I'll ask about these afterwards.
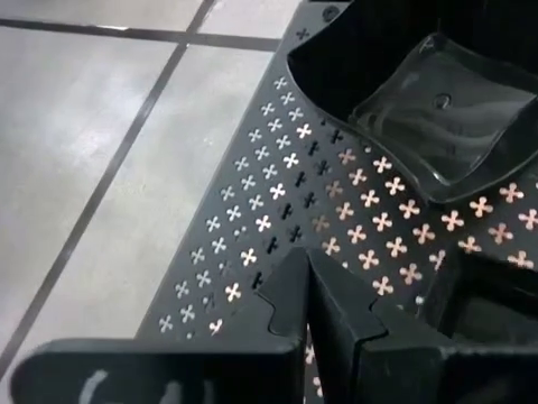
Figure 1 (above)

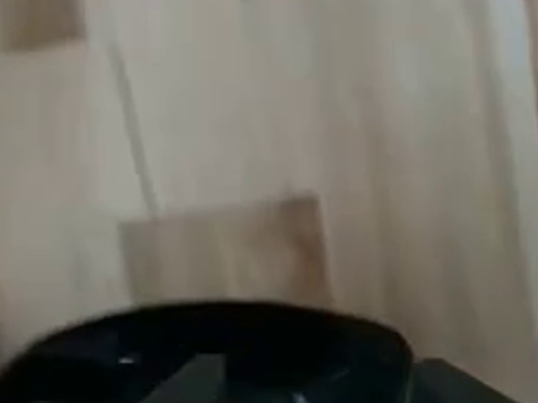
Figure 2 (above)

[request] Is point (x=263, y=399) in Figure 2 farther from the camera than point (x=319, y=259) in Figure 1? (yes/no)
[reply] Yes
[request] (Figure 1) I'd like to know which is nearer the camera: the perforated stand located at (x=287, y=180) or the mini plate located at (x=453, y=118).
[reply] The mini plate
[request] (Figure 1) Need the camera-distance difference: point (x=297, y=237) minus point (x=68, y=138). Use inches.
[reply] -64.5 inches
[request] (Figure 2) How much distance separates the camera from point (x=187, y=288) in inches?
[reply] 6.4 inches
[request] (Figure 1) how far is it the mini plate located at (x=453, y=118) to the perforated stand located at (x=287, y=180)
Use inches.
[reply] 2.9 inches
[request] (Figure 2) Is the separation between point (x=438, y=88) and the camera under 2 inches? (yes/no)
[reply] No
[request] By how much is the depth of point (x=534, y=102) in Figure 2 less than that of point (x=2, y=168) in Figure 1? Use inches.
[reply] 69.0 inches
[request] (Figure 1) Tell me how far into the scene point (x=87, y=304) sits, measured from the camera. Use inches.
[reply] 54.0 inches
